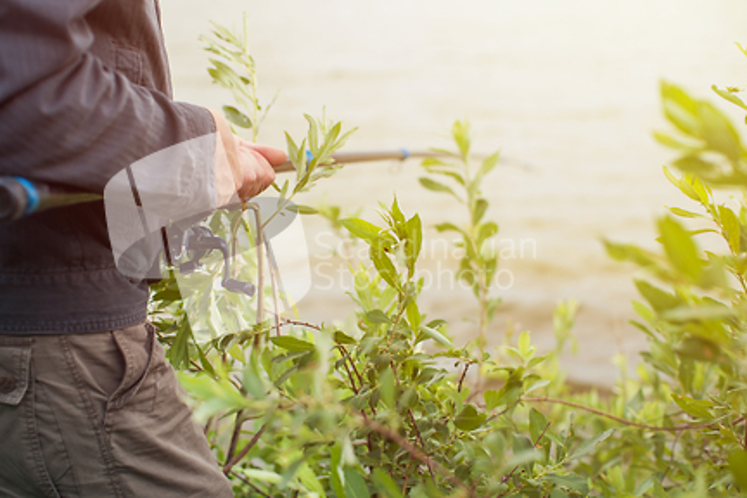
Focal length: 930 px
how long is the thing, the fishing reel 13.6 cm
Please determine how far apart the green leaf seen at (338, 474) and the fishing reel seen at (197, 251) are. 39.2 cm
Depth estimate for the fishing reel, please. 116.6 cm
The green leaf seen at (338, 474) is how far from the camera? 87.8 cm
